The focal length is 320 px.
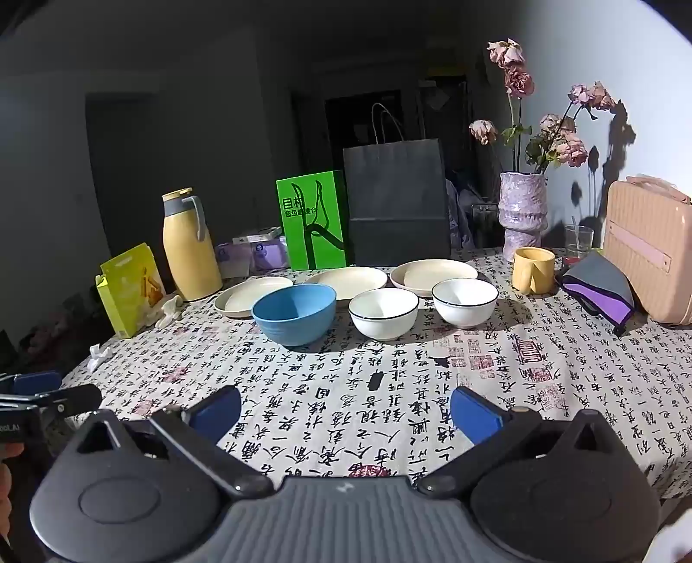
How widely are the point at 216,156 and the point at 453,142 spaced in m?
2.49

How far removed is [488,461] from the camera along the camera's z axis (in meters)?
0.06

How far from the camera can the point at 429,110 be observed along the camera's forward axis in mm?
2795

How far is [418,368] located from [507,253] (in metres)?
0.55

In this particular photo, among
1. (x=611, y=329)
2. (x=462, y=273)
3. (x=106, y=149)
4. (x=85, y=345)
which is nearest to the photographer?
(x=611, y=329)

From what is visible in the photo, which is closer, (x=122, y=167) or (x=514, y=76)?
(x=514, y=76)

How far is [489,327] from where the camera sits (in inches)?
20.66

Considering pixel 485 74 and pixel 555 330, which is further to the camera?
pixel 485 74

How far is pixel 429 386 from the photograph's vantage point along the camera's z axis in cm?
42.2

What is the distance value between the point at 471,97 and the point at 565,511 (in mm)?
3473

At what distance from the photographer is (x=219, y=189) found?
304.7 cm

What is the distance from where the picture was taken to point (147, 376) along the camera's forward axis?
1.735 ft

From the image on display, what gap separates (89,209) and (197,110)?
1515mm

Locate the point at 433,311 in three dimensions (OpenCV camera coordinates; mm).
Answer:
(166, -3, 608)

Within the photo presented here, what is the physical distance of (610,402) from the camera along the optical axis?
310mm

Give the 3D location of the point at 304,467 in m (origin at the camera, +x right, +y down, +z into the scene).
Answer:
(-0.047, 0.171, 0.327)

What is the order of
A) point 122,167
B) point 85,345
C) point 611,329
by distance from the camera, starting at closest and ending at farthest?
point 611,329 → point 85,345 → point 122,167

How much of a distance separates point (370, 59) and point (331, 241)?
4077mm

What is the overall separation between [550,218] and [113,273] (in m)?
1.71

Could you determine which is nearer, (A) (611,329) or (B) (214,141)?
(A) (611,329)

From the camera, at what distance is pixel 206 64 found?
2383 millimetres

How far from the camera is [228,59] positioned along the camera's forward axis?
7.724 ft

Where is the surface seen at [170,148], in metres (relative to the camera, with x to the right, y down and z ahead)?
(-1.964, -1.823, 2.849)
